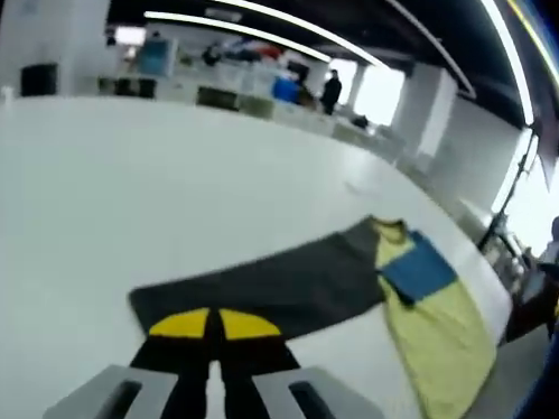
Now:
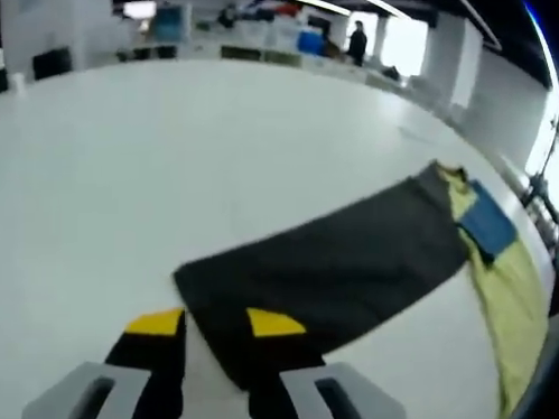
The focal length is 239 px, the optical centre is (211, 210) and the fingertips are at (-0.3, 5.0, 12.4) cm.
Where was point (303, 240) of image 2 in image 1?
[229, 279]
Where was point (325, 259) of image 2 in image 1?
[243, 293]
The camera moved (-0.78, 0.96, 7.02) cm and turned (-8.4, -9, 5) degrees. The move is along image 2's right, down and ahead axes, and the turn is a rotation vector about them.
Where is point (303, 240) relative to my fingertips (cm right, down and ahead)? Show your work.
Same point in image 1: (229, 279)
Lens distortion: too large to triangulate
Depth by eye ~ 16.8 cm
Right of the camera ~ 6.8 cm
Down from the camera ~ 2.2 cm
From the fingertips = (right, down, depth) - fingertips = (6.8, 2.2, 16.8) - (-0.3, 5.0, 12.4) = (7.1, -2.8, 4.4) cm
Would the fingertips close on that exact spot? no
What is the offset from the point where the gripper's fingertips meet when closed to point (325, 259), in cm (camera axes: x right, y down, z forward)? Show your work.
Same point in image 1: (243, 293)
Lens distortion: too large to triangulate
Depth by eye ~ 15.4 cm
Right of the camera ~ 8.1 cm
Down from the camera ~ 3.5 cm
From the fingertips = (right, down, depth) - fingertips = (8.1, 3.5, 15.4) - (-0.3, 5.0, 12.4) = (8.4, -1.5, 3.0) cm
Would the fingertips close on that exact spot? no
